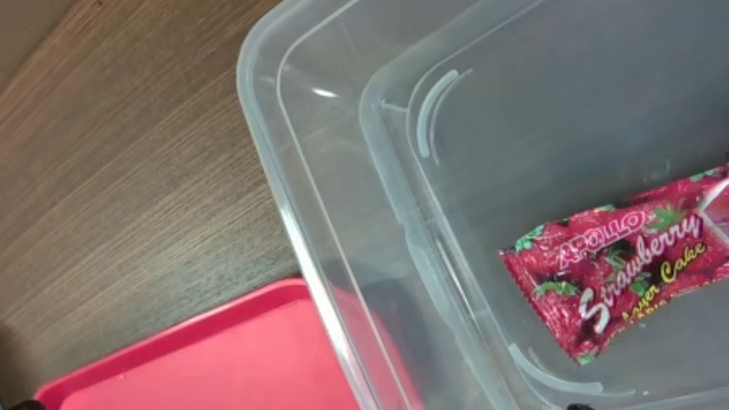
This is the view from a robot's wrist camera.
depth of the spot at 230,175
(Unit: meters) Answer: around 0.286 m
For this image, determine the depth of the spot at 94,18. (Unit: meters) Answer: around 0.312 m
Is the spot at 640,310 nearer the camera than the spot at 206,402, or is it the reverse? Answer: the spot at 640,310
